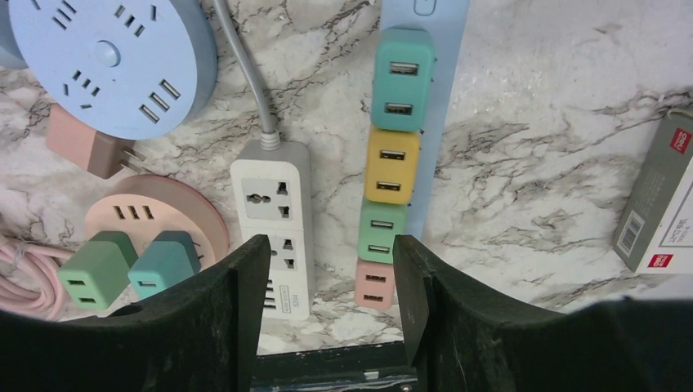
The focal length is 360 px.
**Question:** Would pushing the light-blue power strip at (434, 20) to the right, as seen from the camera, move it toward the white power strip at (270, 173)?
**Answer:** no

**Question:** Which direction, left or right, should a viewer glance to move from the light-blue power strip at (434, 20) over to the white power strip at (270, 173) in this picture?
**Answer:** left

